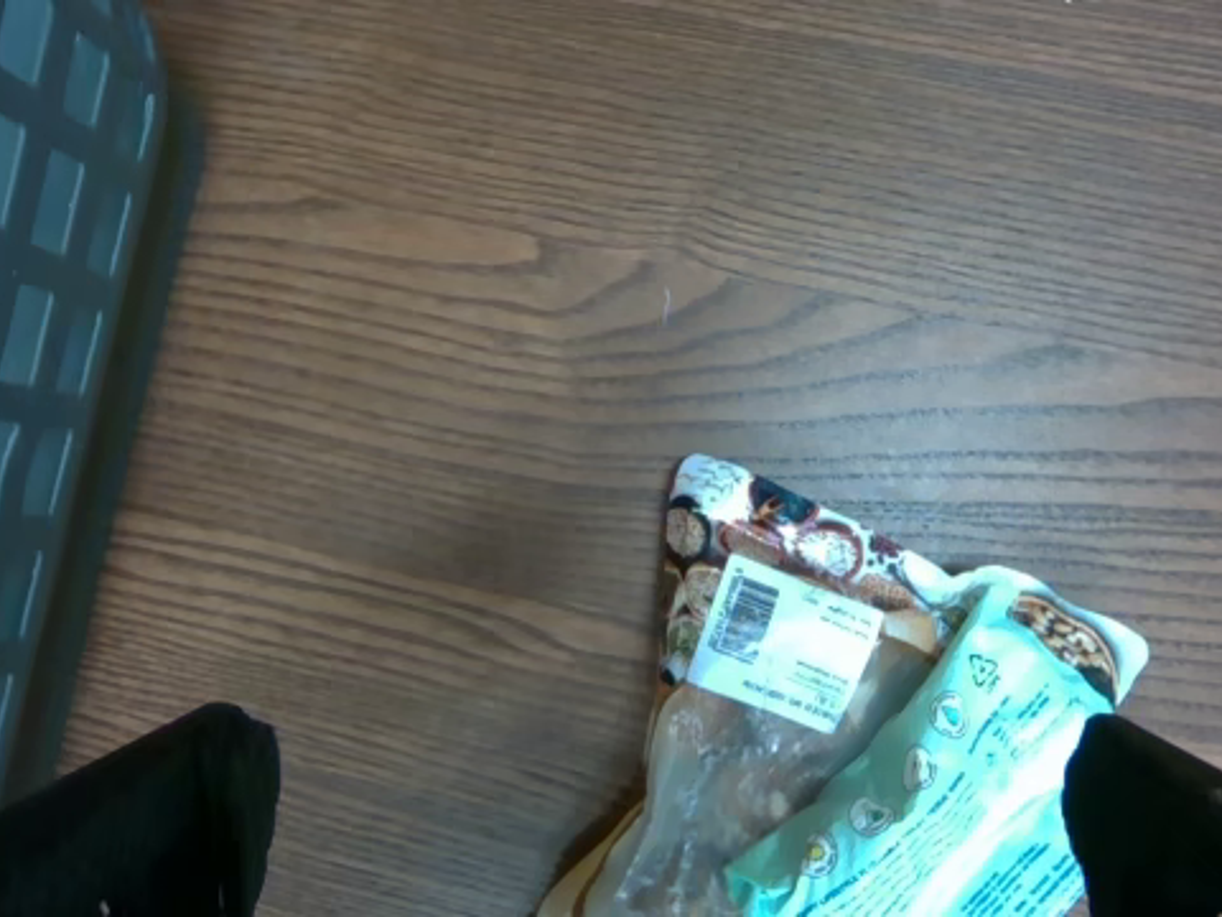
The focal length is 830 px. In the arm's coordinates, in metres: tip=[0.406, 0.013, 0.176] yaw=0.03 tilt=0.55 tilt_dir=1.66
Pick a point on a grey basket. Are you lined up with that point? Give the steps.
Grey basket: at (3, 90)
Spot straight below the gripper: (678, 622)
Offset right in the picture ≈ -0.155 m
Offset up in the picture ≈ 0.127 m
Picture right, in the arm's axes = (cos(yaw), sin(yaw)) = (cos(0.03), sin(0.03)) = (1.000, 0.030)
Picture up, in the arm's axes = (-sin(yaw), cos(yaw)) = (-0.030, 1.000)
Move = offset right * picture right + offset up * picture up = -0.155 * (1.000, 0.030) + 0.127 * (-0.030, 1.000) = (-0.159, 0.122) m
Goal = tip + move = (0.406, 0.013) + (-0.159, 0.122) = (0.247, 0.135) m
Distance to move = sqrt((-0.159)^2 + 0.122^2) = 0.200 m
Lined up (within 0.02 m)? 0.200 >= 0.02, so no
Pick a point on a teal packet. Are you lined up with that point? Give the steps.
Teal packet: at (930, 836)
Spot straight below the gripper: (678, 622)
Offset right in the picture ≈ 0.068 m
Offset up in the picture ≈ -0.055 m
Picture right, in the arm's axes = (cos(yaw), sin(yaw)) = (cos(0.03), sin(0.03)) = (1.000, 0.030)
Picture up, in the arm's axes = (-sin(yaw), cos(yaw)) = (-0.030, 1.000)
Move = offset right * picture right + offset up * picture up = 0.068 * (1.000, 0.030) + (-0.055) * (-0.030, 1.000) = (0.070, -0.053) m
Goal = tip + move = (0.406, 0.013) + (0.070, -0.053) = (0.476, -0.040) m
Distance to move = sqrt(0.070^2 + (-0.053)^2) = 0.088 m
Lined up (within 0.02 m)? 0.088 >= 0.02, so no
